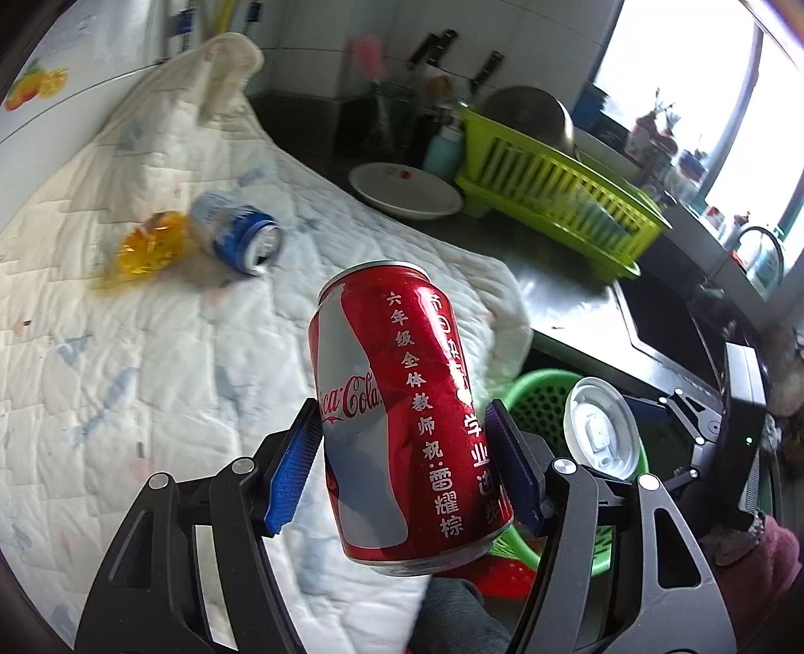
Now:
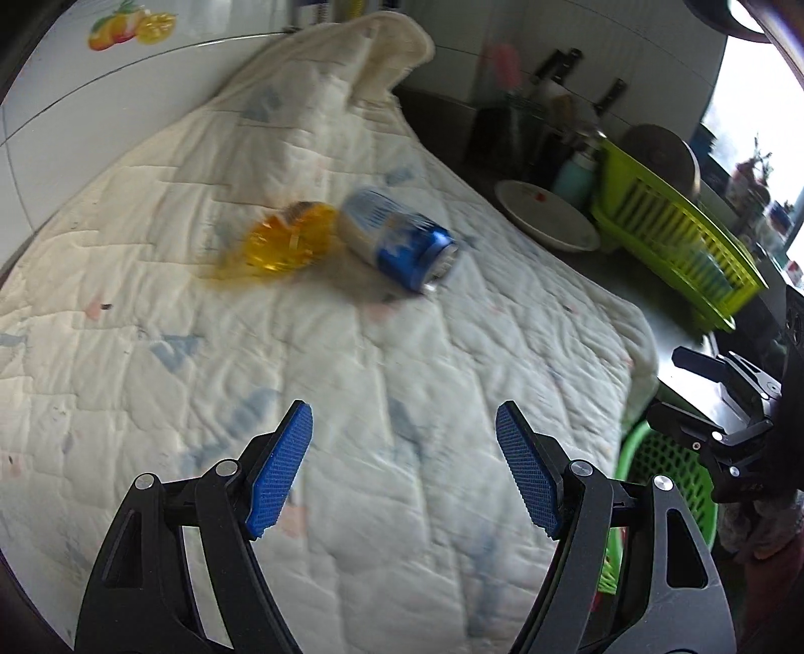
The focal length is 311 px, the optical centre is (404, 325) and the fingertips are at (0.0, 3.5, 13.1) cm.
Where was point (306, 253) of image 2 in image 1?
[165, 256]
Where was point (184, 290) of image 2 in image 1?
[79, 301]
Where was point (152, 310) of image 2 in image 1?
[57, 321]
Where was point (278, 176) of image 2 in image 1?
[140, 195]
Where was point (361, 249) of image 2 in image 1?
[203, 245]
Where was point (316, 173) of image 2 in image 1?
[174, 186]
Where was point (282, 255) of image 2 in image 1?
[146, 261]
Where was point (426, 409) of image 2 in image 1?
[244, 371]
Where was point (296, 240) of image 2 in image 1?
[153, 246]
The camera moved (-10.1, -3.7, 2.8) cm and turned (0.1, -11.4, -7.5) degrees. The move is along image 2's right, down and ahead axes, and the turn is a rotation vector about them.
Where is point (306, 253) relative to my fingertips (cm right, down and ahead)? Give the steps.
Same point in image 1: (165, 256)
Lens distortion: too large to triangulate
Depth by eye ≈ 26.7 cm
Right of the camera ≈ -8.9 cm
Down from the camera ≈ -6.5 cm
Offset = (right, down, depth) - fingertips = (-8.9, -6.5, 26.7) - (0.0, 3.5, 13.1) = (-8.9, -10.0, 13.6) cm
Would the fingertips close on that exact spot? no
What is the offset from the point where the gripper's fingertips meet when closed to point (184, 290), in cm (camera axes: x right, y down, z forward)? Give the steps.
Same point in image 1: (79, 301)
Lens distortion: too large to triangulate
Depth by eye ≈ 23.4 cm
Right of the camera ≈ -20.4 cm
Down from the camera ≈ -3.2 cm
Offset = (right, down, depth) - fingertips = (-20.4, -3.2, 23.4) - (0.0, 3.5, 13.1) = (-20.4, -6.7, 10.3) cm
Would the fingertips close on that exact spot? no
